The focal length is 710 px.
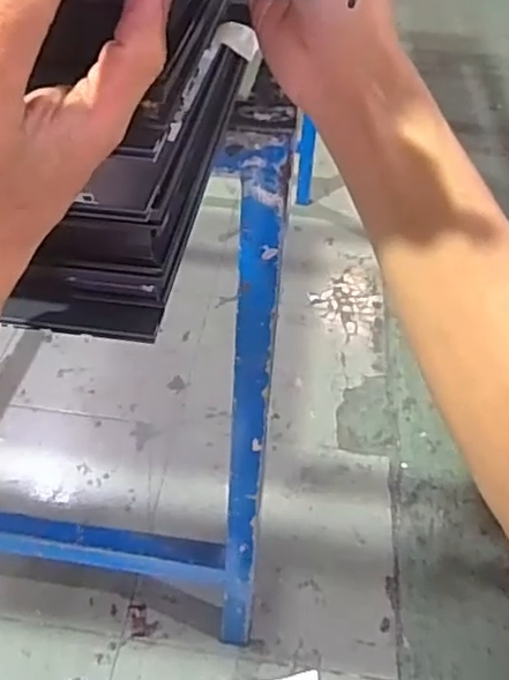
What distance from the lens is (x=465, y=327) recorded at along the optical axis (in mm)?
304

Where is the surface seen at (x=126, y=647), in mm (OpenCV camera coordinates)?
(-179, 422, 1006)

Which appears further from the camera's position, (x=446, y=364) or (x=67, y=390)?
(x=67, y=390)

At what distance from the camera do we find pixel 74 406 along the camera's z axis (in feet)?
4.368

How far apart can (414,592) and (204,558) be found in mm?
369

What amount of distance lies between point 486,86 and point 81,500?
6.657 ft

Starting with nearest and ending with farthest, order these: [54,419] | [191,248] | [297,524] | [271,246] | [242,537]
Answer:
1. [271,246]
2. [242,537]
3. [297,524]
4. [54,419]
5. [191,248]

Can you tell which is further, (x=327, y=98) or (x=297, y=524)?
(x=297, y=524)

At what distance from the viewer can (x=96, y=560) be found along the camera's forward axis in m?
0.917

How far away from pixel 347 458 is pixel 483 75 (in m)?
1.807

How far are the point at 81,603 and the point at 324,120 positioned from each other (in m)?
0.918

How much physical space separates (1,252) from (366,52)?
17.3cm

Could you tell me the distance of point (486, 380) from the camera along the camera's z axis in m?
0.302

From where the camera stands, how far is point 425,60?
2.566 metres

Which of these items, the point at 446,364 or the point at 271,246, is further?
the point at 271,246

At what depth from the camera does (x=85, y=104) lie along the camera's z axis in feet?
0.777

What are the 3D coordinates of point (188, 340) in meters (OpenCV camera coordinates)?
(-0.140, -0.003, 1.487)

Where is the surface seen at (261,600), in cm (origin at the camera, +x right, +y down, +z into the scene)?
(0.9, 38.1, 107.5)

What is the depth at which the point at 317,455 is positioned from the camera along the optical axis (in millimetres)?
1284

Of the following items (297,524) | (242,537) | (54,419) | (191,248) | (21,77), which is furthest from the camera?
(191,248)

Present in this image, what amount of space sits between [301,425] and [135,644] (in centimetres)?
48.5

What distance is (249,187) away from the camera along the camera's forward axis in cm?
55.5

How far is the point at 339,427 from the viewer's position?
1327 millimetres
